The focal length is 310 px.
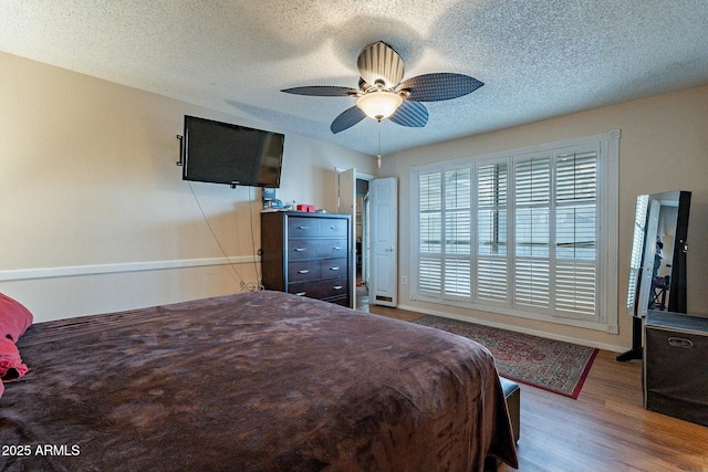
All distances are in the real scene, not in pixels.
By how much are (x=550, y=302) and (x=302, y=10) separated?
3704mm

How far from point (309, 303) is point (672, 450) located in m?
2.21

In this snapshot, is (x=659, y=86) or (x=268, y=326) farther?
(x=659, y=86)

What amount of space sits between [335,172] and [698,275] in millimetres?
3949

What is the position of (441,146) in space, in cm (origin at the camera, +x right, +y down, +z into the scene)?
(126, -128, 441)

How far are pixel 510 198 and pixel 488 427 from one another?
309 centimetres

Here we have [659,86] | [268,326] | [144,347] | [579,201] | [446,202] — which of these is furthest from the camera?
[446,202]

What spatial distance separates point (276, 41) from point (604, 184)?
338cm

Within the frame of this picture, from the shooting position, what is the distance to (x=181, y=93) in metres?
2.87

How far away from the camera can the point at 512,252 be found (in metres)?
3.79

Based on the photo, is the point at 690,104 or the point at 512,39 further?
the point at 690,104

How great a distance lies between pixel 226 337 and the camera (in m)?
1.43

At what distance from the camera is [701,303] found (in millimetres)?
2684

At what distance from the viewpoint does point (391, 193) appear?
4.93 m

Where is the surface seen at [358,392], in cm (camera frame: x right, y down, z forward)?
(2, 48, 94)

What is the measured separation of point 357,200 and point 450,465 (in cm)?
680

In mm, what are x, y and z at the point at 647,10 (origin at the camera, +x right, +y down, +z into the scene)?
(1675, -1287, 1763)

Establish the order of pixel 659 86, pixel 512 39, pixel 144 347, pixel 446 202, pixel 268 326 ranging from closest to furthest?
pixel 144 347, pixel 268 326, pixel 512 39, pixel 659 86, pixel 446 202

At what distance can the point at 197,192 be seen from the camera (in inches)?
123

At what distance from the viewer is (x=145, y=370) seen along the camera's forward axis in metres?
1.08

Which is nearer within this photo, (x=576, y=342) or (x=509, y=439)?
(x=509, y=439)

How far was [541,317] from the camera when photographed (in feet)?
11.8

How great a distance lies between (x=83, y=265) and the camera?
249cm
